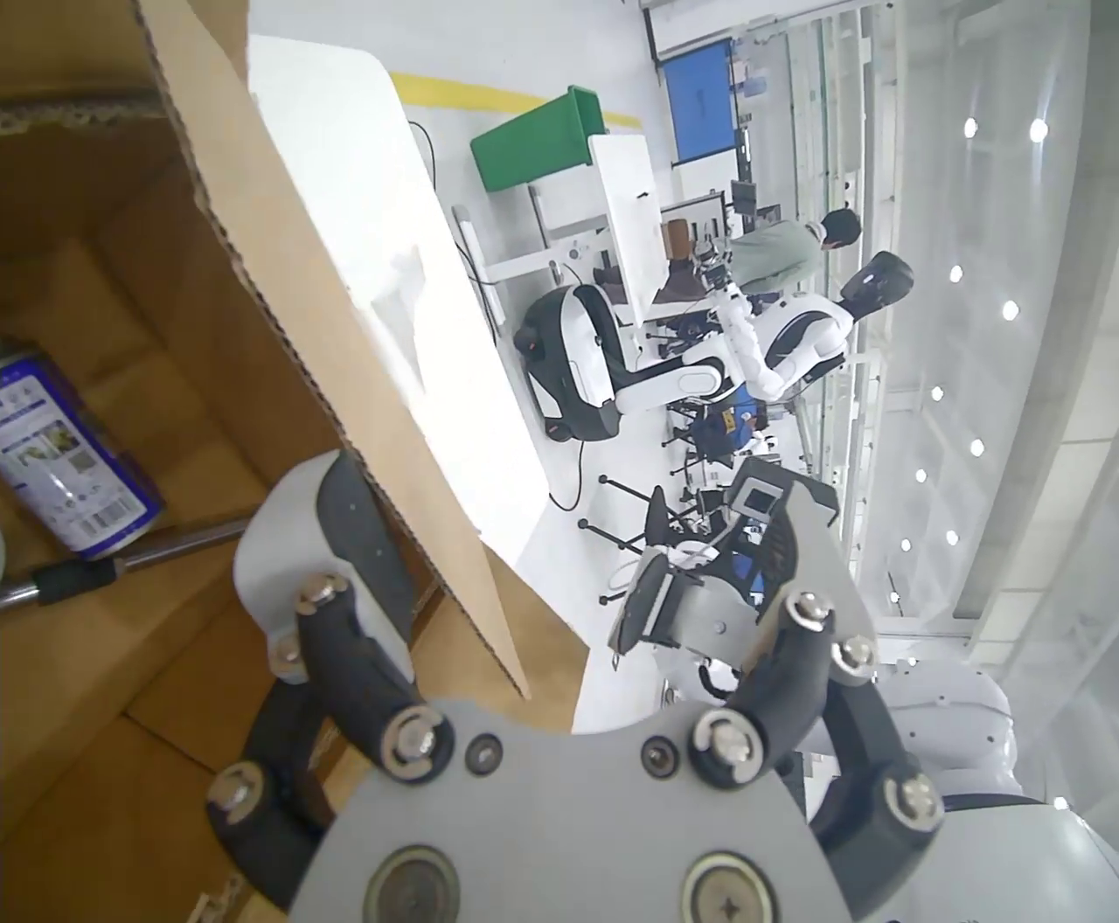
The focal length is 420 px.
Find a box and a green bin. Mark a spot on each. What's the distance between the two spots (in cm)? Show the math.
Box: pixel (164, 260), depth ≈ 18.6 cm
Green bin: pixel (542, 142), depth ≈ 151.1 cm
Difference across the image ≈ 109.2 cm
Depth difference = 151.1 − 18.6 = 132.5 cm
Total distance = √(difference across the image² + depth difference²) = √(109.2² + 132.5²) = 171.7 cm
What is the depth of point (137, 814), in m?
0.162
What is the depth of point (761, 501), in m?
0.285
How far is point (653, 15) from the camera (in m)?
4.251
